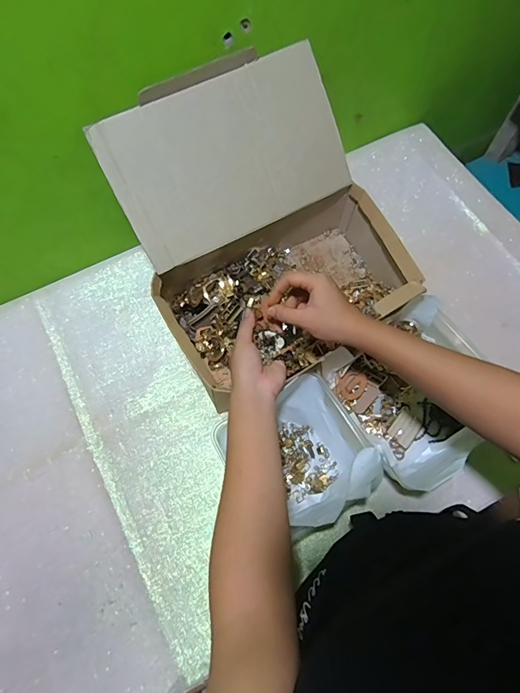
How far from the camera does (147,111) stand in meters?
0.491

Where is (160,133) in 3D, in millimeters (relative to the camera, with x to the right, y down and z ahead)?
(-126, -270, 502)

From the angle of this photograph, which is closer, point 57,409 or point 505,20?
point 57,409

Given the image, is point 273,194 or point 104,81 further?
point 273,194

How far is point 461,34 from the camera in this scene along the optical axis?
2.208 feet

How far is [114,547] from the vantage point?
509 millimetres

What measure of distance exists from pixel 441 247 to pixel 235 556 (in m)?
0.579

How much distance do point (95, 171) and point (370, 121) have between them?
47.7 centimetres

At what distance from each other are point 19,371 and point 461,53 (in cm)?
92.5

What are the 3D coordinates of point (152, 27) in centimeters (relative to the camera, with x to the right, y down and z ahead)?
(-11.6, -34.4, 42.5)

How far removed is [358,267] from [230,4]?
1.241ft

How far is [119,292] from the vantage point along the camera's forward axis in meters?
0.655

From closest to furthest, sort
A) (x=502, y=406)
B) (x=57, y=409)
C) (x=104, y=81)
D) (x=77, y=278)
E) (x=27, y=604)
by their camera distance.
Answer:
(x=502, y=406)
(x=104, y=81)
(x=27, y=604)
(x=57, y=409)
(x=77, y=278)

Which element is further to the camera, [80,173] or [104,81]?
[80,173]

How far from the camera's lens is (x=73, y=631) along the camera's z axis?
1.554 feet

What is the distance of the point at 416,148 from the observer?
2.415 feet

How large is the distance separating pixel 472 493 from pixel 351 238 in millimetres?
421

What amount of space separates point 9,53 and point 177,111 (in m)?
0.180

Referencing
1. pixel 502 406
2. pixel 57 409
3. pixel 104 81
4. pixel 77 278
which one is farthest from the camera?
pixel 77 278

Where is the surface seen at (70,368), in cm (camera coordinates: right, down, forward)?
(-28.8, 3.4, 60.1)

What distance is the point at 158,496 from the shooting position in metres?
0.528

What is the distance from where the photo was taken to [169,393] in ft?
1.916

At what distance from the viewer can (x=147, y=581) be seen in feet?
1.613
